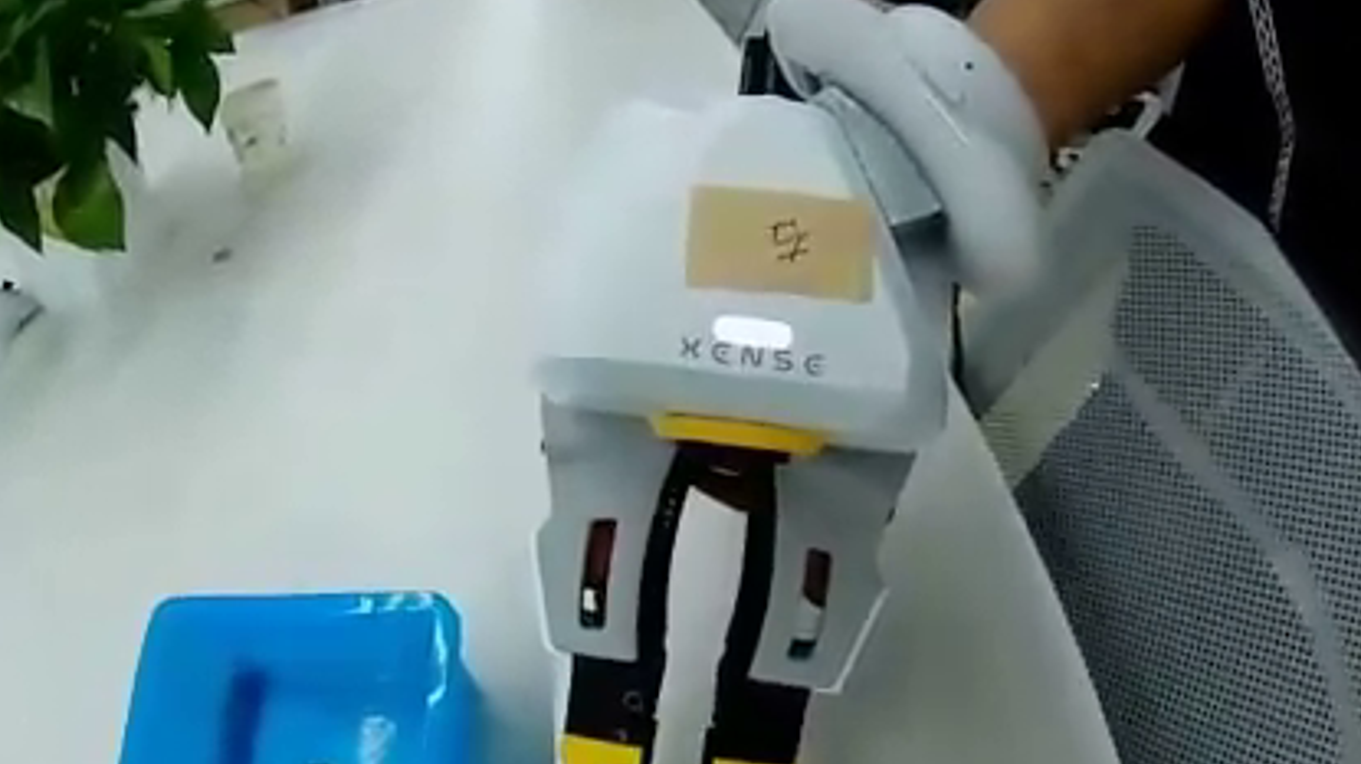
Operator: Give the true size of the tan label along its longest axis. Answer in mm.
Robot: 25
Operator: For my depth test, please say which of the tan label and the blue container is the farther object.
Robot: blue container
